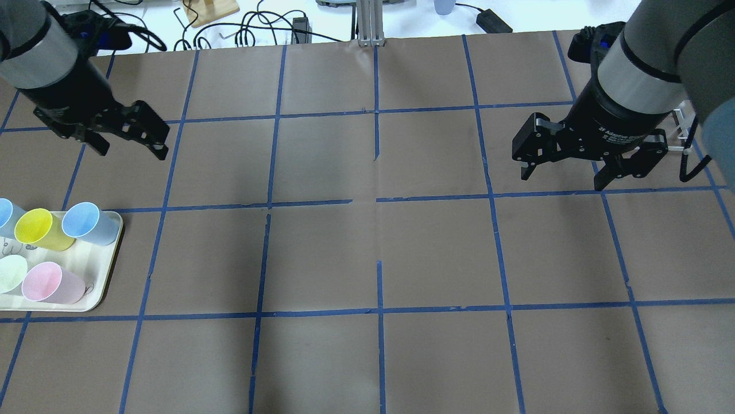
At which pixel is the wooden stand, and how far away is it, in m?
(198, 12), 1.259 m
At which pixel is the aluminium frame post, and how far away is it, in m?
(370, 12), 0.970 m
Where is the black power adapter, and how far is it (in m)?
(301, 32), 1.186 m
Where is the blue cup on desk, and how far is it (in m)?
(442, 7), 1.188 m
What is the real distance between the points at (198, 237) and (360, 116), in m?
0.47
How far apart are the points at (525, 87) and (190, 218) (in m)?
0.85
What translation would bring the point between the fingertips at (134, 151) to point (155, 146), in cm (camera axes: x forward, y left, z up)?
-3.4, -4.9, 0.2
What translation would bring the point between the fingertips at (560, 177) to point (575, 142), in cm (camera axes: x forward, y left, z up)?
-8.5, 2.4, 3.2
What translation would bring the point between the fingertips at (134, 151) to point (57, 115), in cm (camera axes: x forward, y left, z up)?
-13.3, 0.7, 2.2
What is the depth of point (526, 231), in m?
0.83
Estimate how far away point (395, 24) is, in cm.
121.2
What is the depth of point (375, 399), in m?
0.72
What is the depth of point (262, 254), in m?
0.84
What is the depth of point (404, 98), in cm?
99.3
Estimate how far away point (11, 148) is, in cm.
99.5
